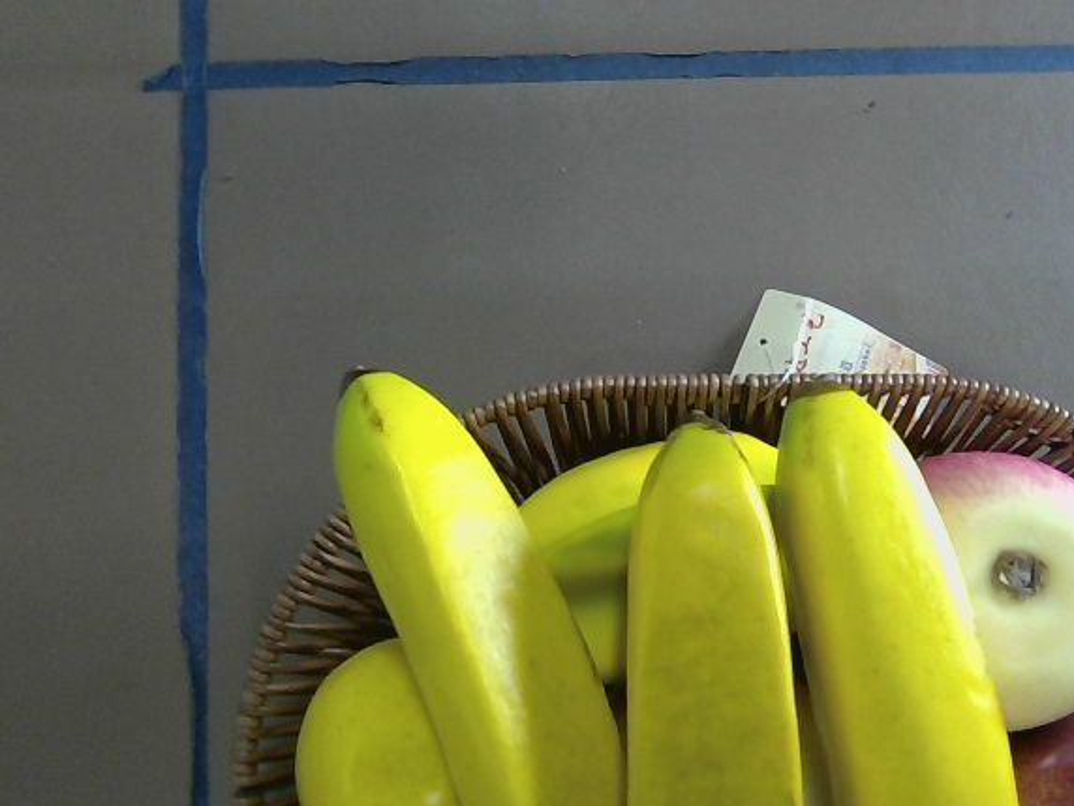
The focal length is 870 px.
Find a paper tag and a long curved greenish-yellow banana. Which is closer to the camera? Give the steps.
Paper tag: at (798, 333), depth ≈ 30.5 cm
Long curved greenish-yellow banana: at (907, 714), depth ≈ 19.2 cm
Compare the depths: 19.2 < 30.5
Closer to the camera: long curved greenish-yellow banana
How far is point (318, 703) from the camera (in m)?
0.24
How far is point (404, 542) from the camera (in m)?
0.20
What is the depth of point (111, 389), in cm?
29.7
